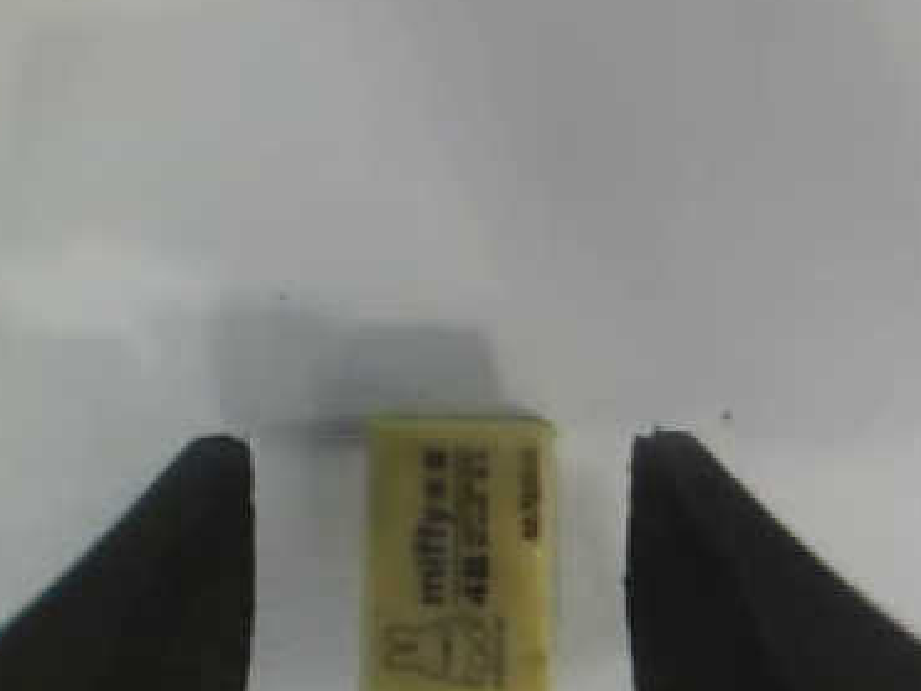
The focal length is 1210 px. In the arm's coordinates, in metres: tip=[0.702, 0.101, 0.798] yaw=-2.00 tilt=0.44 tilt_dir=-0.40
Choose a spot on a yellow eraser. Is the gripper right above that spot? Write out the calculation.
Yellow eraser: at (459, 560)
Spot straight below the gripper: (443, 491)
Gap right in the picture ≈ 0.002 m
Gap up in the picture ≈ -0.007 m
Picture right, in the arm's axes = (cos(yaw), sin(yaw)) = (cos(-2.00), sin(-2.00)) = (-0.416, -0.909)
Picture up, in the arm's axes = (-sin(yaw), cos(yaw)) = (0.909, -0.416)
Move = gap right · picture right + gap up · picture up = 0.002 · (-0.416, -0.909) + (-0.007) · (0.909, -0.416) = (-0.007, 0.001) m
Goal = tip + move = (0.702, 0.101) + (-0.007, 0.001) = (0.695, 0.102) m
Length of the move = √((-0.007)² + 0.001²) = 0.007 m
Lined up (within 0.02 m)? 0.007 < 0.02, so yes
